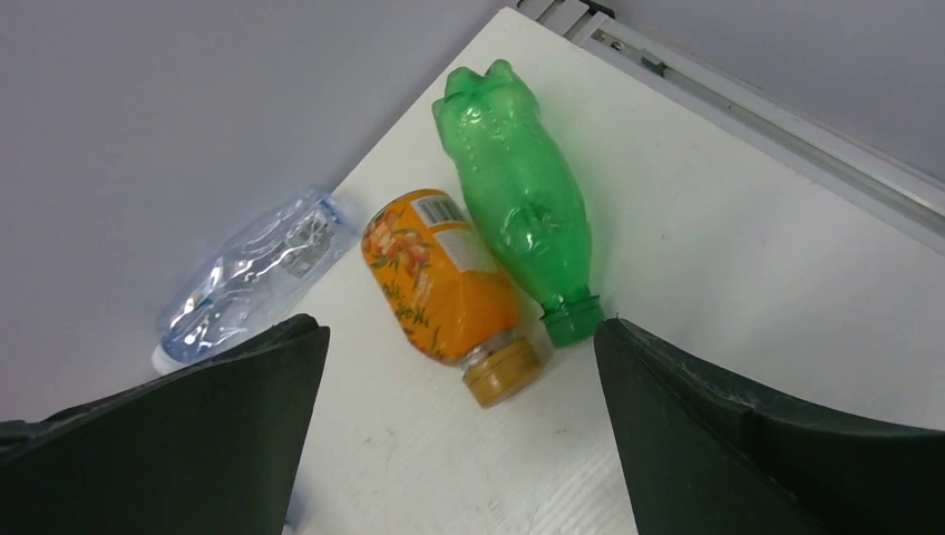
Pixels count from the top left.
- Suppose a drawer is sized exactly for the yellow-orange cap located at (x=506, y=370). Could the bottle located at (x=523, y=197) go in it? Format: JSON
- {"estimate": "no"}
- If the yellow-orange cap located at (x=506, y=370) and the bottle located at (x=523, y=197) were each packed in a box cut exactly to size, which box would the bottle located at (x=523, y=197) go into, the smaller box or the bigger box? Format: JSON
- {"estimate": "the bigger box"}
